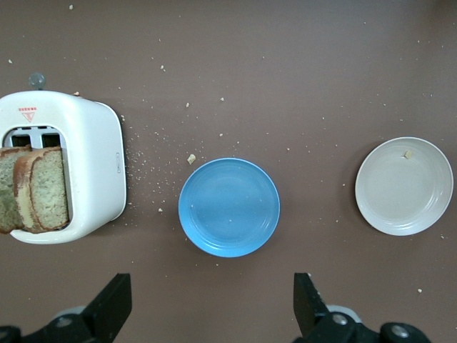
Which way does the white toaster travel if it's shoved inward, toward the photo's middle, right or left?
Right
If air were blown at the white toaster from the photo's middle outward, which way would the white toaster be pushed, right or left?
Left
